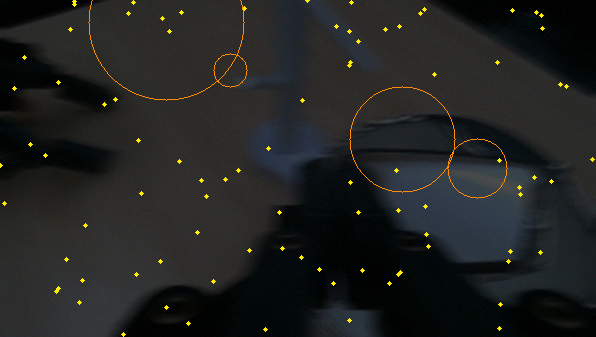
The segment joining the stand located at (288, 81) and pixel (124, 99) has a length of 18.9cm.
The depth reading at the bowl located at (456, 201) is 11.8cm.
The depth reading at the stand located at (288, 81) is 21.8cm.
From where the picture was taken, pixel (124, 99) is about 32.5cm away.
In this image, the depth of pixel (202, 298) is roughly 6.0cm.
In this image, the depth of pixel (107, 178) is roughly 27.3cm.
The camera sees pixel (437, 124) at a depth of 15.8cm.
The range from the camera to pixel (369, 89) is 34.1cm.
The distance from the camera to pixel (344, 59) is 36.7cm.
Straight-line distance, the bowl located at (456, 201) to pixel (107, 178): 25.7cm.
